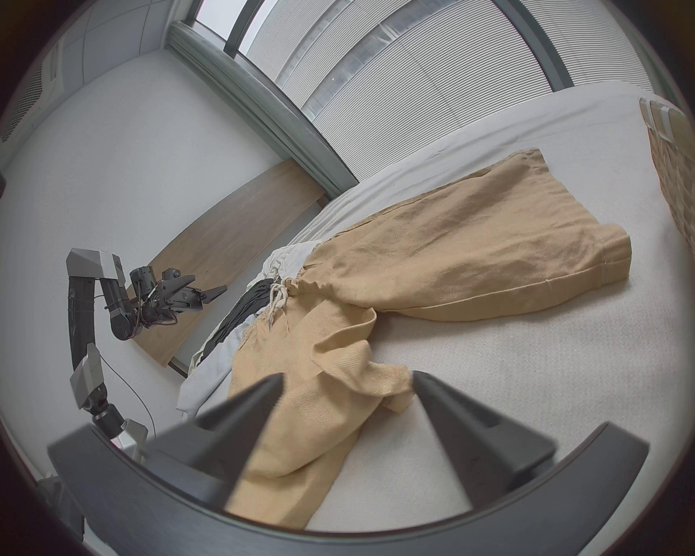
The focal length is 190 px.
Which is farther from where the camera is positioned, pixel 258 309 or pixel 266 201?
pixel 266 201

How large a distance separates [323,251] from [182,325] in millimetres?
876

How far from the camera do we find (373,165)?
3.690 feet

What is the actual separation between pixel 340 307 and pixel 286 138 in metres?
1.407

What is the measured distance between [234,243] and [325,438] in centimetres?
108.2

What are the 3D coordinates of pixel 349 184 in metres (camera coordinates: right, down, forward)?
(0.014, -0.665, 1.238)

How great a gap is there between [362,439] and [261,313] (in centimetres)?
36.4

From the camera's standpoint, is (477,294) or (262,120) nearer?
(477,294)

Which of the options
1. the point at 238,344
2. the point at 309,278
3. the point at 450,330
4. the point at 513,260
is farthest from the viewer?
the point at 238,344

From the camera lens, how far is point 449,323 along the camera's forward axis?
0.117 metres

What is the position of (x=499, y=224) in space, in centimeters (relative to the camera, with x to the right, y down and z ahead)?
(13.5, -4.8, 13.5)

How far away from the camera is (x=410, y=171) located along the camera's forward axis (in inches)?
19.19

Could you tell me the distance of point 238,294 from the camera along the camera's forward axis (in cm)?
92.5

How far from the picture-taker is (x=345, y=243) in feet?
0.979

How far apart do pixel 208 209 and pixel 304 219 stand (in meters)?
0.633

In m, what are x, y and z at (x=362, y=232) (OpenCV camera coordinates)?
(0.022, -0.071, 0.286)

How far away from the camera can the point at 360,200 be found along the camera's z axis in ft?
2.124

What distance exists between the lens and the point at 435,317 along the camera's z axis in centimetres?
11.8

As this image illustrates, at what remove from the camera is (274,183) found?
1123 mm

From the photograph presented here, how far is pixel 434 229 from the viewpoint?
183 mm

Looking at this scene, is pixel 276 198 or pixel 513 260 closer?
pixel 513 260

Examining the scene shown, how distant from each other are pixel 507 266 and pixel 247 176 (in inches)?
55.75

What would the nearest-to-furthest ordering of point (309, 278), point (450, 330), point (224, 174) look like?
1. point (450, 330)
2. point (309, 278)
3. point (224, 174)
